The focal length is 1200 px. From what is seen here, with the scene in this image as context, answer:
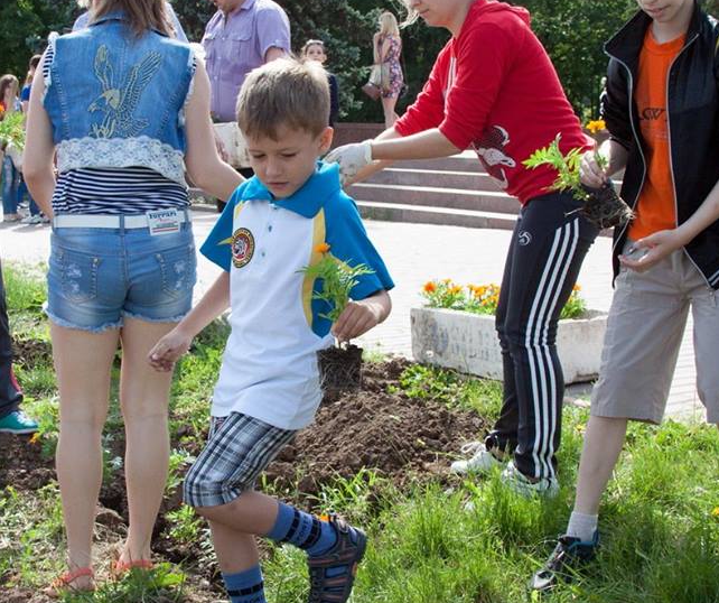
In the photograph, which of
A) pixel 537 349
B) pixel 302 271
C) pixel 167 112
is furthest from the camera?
pixel 537 349

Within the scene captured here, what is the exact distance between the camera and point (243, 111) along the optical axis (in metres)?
3.24

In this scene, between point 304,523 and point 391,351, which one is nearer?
point 304,523

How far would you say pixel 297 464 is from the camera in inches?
204

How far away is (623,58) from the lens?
389cm

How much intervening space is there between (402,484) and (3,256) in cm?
932

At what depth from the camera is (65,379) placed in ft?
12.8

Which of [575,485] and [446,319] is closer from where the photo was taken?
[575,485]

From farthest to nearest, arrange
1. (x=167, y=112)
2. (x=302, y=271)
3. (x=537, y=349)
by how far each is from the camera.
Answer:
(x=537, y=349)
(x=167, y=112)
(x=302, y=271)

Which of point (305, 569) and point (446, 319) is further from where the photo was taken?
point (446, 319)

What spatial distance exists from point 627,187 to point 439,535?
1316 millimetres

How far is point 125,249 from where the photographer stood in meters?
3.79

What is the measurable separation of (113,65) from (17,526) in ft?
6.26

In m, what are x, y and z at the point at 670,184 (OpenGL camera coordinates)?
(0.99, 0.37, -3.83)

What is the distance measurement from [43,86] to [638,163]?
194 cm

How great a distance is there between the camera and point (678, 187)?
3.79 meters

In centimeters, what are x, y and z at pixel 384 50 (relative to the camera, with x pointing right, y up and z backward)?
(43, 427, -2050)

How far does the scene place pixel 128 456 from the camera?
157 inches

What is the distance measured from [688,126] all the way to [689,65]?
19 cm

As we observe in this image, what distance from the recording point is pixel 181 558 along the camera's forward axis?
4.37 metres

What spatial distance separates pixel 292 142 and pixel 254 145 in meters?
0.11

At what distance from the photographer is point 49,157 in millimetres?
3929

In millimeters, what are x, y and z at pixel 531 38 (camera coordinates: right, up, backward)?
(645, 985, -4513)
